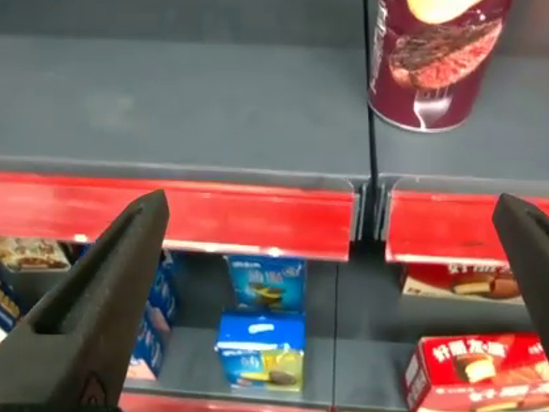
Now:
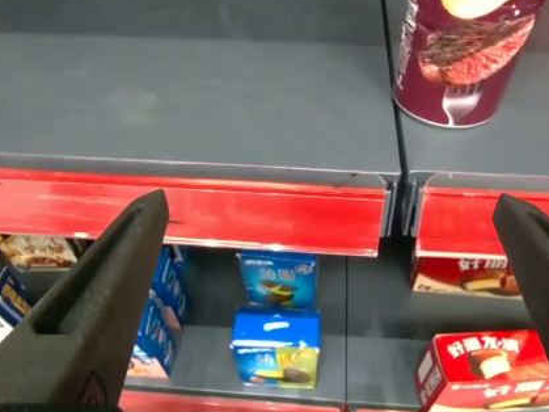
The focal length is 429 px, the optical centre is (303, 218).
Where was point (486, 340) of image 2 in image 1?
[472, 344]
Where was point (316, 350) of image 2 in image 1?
[300, 353]
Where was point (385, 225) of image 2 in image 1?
[356, 228]
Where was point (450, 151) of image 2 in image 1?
[420, 155]
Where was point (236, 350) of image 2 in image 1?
[221, 353]
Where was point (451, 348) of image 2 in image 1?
[436, 352]
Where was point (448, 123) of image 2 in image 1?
[420, 127]
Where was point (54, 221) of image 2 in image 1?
[28, 222]
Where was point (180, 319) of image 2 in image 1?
[168, 321]
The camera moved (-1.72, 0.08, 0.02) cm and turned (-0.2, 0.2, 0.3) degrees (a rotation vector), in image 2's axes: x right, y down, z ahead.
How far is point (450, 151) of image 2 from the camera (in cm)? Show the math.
Match in image 1: (420, 155)
Lens distortion: small
Without the rotation = (420, 155) rotated by (0.2, -0.2, -0.3) degrees = (418, 153)
Shift in x = 418 − 450 = -32 px
Pixels from centre = 418 − 303 = 115 px
Depth = (focal length × move right − pixels from centre × move ahead) ÷ shift = (429 × (-1.72) − 115 × 0.02) ÷ (-32) = (-737.88 − 2.3) ÷ (-32) = -740.18 ÷ (-32) = 23.1 cm
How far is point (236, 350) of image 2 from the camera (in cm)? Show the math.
Match in image 1: (221, 353)
Lens distortion: small
Without the rotation = (221, 353) rotated by (0.2, -0.2, -0.3) degrees = (220, 352)
Shift in x = 220 − 236 = -16 px
Pixels from centre = 220 − 303 = -83 px
Depth = (focal length × move right − pixels from centre × move ahead) ÷ shift = (429 × (-1.72) − (-83) × 0.02) ÷ (-16) = (-737.88 − (-1.66)) ÷ (-16) = -736.22 ÷ (-16) = 46.0 cm
